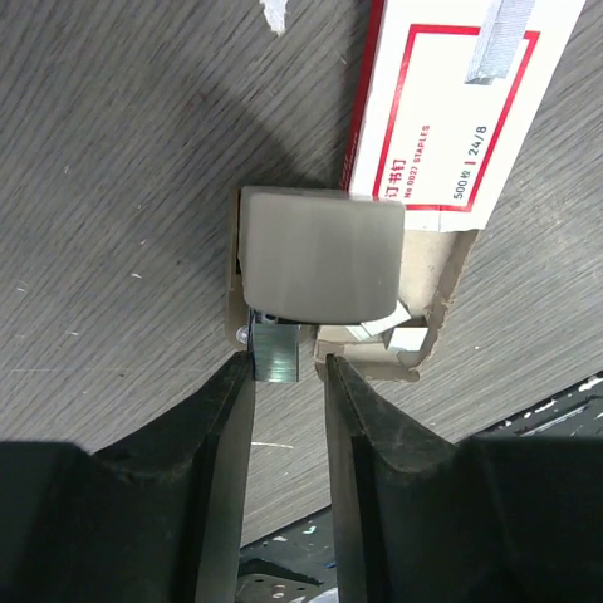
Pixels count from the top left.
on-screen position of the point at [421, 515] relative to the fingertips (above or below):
below
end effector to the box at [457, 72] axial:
18 mm
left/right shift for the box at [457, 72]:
right by 36 mm
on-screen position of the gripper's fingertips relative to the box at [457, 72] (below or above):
below
